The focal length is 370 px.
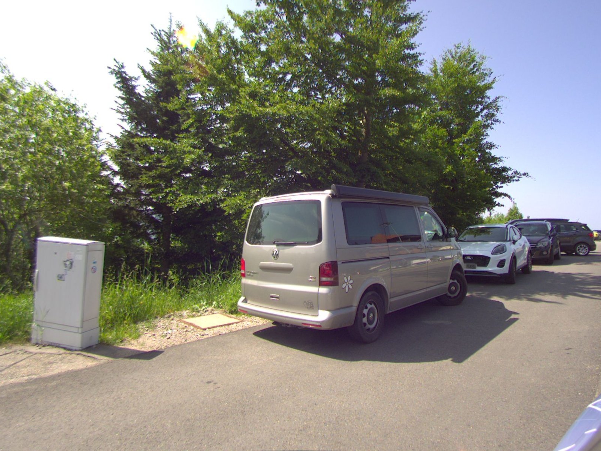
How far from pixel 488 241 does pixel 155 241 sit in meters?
11.4

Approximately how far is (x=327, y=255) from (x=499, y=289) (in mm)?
6124

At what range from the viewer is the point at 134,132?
1158 centimetres

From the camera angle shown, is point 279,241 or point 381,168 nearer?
point 279,241

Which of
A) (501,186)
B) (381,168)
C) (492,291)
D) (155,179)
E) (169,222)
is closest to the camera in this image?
(492,291)

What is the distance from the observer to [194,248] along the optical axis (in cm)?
1147

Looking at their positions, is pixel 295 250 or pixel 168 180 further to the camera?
pixel 168 180

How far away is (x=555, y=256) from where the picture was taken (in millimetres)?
16788

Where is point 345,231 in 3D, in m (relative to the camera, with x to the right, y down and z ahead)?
(0.56, 0.07, 4.66)

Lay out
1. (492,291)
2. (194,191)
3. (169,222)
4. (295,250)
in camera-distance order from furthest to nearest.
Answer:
(169,222) → (194,191) → (492,291) → (295,250)

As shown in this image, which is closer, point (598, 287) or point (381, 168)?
point (598, 287)

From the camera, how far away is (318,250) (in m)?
4.46

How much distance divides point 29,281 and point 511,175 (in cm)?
1953

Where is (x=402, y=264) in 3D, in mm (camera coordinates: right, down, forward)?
(1484, 554, 5457)

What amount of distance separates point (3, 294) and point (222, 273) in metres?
3.50

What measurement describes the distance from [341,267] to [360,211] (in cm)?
90

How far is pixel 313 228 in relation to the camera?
4584mm

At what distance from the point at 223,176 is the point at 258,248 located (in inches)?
215

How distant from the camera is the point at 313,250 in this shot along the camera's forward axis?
4.50m

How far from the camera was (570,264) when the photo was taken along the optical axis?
44.5 ft

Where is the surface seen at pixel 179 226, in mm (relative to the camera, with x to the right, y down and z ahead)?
(-4113, 14, 12689)

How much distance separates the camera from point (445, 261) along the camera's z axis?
21.8 ft

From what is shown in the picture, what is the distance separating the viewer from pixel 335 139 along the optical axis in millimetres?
8462
